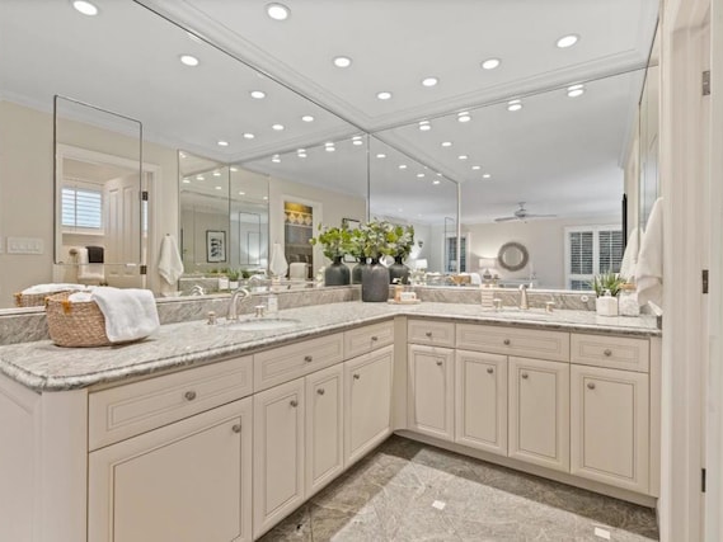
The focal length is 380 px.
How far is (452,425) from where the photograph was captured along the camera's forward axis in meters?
2.40

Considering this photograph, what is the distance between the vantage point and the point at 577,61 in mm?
2439

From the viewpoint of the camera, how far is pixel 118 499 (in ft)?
3.59

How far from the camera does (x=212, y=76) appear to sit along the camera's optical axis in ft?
7.50

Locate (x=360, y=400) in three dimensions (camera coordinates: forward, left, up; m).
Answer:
(2.21, 0.01, -0.75)

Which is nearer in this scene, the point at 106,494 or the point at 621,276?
the point at 106,494

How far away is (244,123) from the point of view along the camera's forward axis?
2518 millimetres

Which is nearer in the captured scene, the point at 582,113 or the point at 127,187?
the point at 127,187

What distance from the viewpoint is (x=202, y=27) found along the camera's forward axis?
6.82 feet

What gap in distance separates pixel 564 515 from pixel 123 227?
2569 millimetres

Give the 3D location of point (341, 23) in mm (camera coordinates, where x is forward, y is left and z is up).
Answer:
(2053, 111, 1339)

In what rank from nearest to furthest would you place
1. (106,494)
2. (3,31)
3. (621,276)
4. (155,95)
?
(106,494) < (3,31) < (155,95) < (621,276)

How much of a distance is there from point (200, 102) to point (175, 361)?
65.3 inches

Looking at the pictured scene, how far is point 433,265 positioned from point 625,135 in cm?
165

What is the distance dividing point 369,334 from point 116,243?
1409 mm

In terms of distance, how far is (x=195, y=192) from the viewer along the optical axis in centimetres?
216

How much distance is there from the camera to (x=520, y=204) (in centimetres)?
315

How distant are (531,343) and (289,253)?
1748 mm

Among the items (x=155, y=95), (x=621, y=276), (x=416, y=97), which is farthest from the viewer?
(x=416, y=97)

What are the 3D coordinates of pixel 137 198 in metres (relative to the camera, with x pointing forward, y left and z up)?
(1.87, 1.12, 0.36)

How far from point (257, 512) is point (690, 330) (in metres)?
1.82

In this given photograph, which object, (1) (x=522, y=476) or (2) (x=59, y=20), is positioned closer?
(2) (x=59, y=20)

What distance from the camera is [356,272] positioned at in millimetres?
3279
